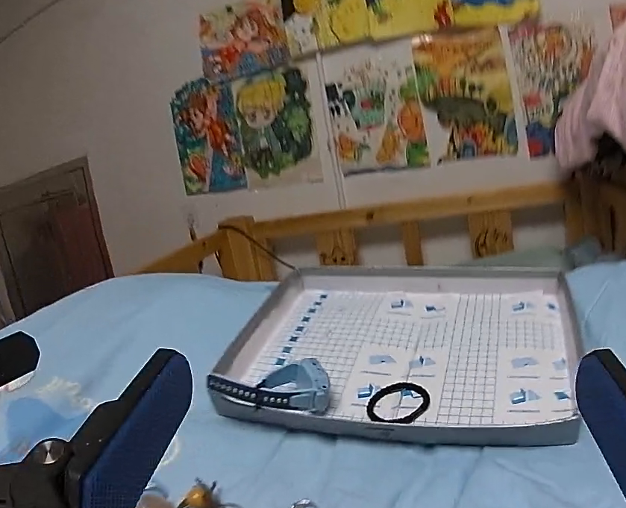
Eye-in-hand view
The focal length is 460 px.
What depth would a depth sensor at the camera report for the spot at pixel <515, 347>?
1) 0.2 m
2) 0.8 m
3) 0.4 m

3) 0.4 m

Say which is more distant from the camera: the spot at pixel <189, 194> or the spot at pixel <295, 98>.
1) the spot at pixel <295, 98>
2) the spot at pixel <189, 194>

2) the spot at pixel <189, 194>

From this vantage point, how far off is the spot at pixel <543, 205>?
1) 0.6 m
2) 2.2 m
3) 1.1 m
4) 0.3 m

3) 1.1 m

Give me the depth of the spot at pixel <341, 177>.
1) 4.5 m
2) 1.3 m
3) 2.5 m
4) 0.7 m

2) 1.3 m

So how far is the spot at pixel <189, 194> from the spot at pixel <454, 188>?
1) 0.3 m
2) 0.9 m
3) 0.5 m
4) 0.1 m

2) 0.9 m

What's the depth to the spot at pixel <454, 188>?
1) 0.7 m
2) 1.2 m

2) 1.2 m

does the spot at pixel <539, 84> sit further than 2 m away from the lens
1) Yes
2) No

2) No

